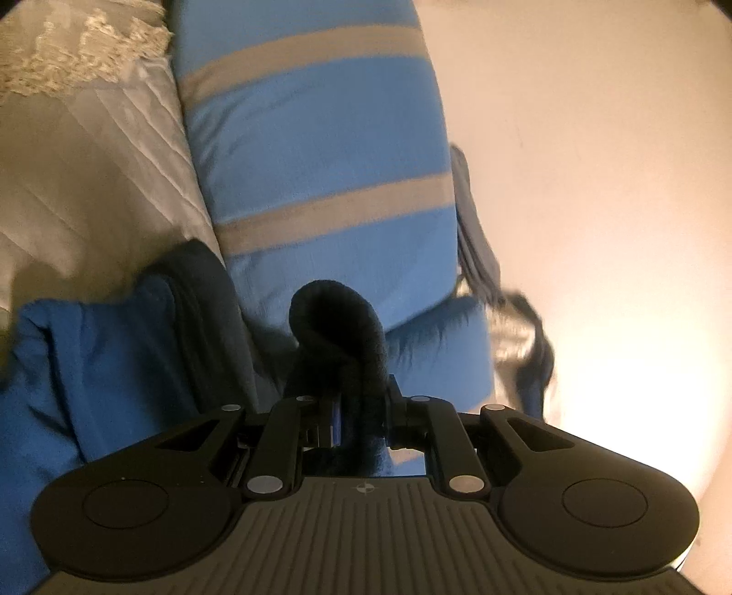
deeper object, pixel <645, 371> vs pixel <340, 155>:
Pixel <645, 371>
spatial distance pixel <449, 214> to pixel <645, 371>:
868 mm
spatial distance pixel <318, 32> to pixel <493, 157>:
522 mm
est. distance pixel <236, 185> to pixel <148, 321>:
213 mm
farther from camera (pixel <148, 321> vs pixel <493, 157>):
Pixel <493, 157>
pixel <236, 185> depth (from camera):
355 mm
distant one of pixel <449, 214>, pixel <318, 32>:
Pixel <449, 214>
